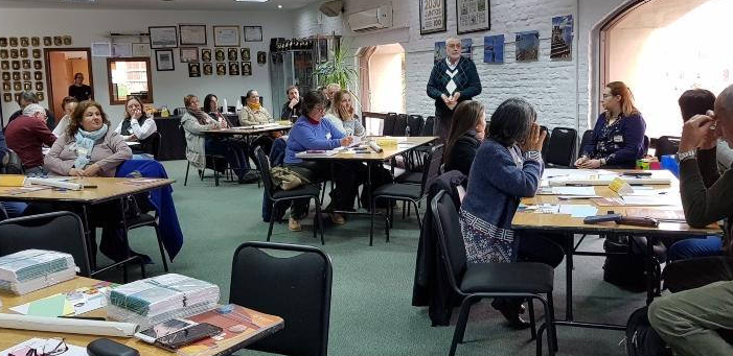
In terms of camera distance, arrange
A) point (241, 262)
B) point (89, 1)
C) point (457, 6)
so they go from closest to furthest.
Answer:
1. point (241, 262)
2. point (457, 6)
3. point (89, 1)

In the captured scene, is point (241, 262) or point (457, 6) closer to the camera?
point (241, 262)

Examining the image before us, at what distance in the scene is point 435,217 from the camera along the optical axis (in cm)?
307

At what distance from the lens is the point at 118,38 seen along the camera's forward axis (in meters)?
14.3

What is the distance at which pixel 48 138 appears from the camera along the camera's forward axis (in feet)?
20.5

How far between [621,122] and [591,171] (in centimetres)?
91

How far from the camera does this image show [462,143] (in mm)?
4691

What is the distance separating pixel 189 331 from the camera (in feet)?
6.10

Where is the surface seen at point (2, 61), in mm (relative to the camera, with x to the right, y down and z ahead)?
(-7284, -2344, 13518)

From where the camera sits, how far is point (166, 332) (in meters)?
1.85

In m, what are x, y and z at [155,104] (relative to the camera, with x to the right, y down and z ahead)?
(-4.60, -1.59, 14.80)

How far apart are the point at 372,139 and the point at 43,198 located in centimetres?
367

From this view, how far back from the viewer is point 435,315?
153 inches

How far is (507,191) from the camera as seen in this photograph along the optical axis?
3.65 metres

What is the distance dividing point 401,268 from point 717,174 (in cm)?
245

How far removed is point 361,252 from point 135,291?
3634 millimetres

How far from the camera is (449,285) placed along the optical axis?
12.4 ft

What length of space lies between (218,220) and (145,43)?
8820 mm

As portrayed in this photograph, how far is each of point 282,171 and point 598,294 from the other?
110 inches

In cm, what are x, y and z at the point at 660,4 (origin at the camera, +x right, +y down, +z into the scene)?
(285, -168, 672)

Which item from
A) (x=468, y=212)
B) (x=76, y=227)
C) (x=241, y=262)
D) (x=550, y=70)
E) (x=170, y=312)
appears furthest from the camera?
(x=550, y=70)

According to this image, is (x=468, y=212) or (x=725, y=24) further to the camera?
(x=725, y=24)

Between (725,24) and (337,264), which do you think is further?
(725,24)
